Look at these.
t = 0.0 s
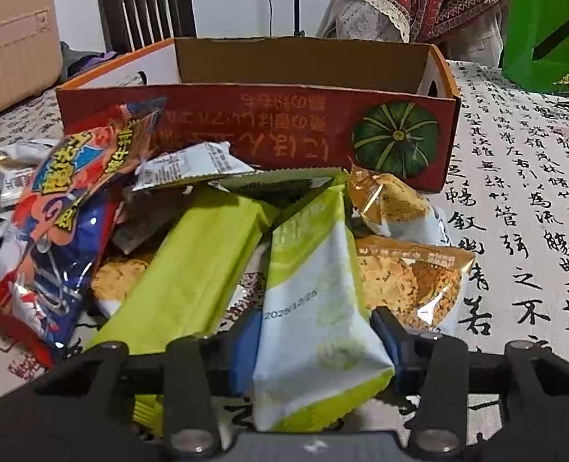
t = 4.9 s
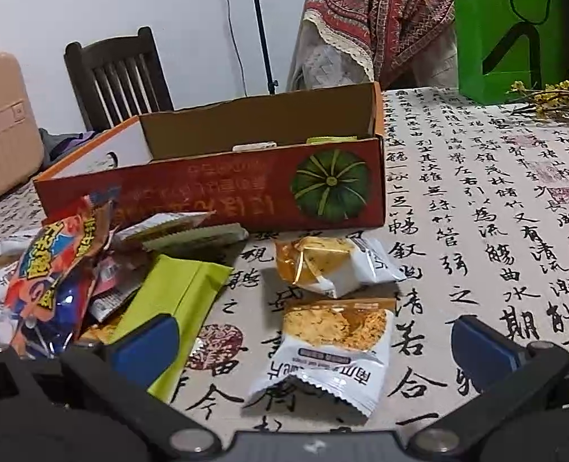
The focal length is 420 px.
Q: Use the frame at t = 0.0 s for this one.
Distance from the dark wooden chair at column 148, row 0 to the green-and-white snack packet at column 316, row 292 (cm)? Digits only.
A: 115.5
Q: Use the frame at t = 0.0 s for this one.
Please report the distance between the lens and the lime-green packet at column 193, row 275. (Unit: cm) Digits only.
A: 17.8
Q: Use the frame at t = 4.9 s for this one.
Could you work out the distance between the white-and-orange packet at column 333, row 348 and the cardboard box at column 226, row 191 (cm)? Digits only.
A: 16.5
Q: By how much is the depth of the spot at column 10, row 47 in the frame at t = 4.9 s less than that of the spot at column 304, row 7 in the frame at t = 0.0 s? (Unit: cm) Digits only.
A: 94.2
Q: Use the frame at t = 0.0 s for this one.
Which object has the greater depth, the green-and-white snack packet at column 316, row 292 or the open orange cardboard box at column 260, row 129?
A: open orange cardboard box
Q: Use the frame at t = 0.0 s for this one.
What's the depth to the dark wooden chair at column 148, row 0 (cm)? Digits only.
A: 99.7
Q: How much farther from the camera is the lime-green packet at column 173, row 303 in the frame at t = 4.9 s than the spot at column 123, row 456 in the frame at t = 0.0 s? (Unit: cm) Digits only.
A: 17.5
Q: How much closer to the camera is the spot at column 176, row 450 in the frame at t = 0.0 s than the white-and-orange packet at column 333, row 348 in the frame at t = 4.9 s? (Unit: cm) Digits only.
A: 14.0
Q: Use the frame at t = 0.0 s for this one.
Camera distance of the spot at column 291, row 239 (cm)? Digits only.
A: 18.4
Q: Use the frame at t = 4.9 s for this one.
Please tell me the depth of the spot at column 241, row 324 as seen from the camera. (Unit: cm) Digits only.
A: 24.3
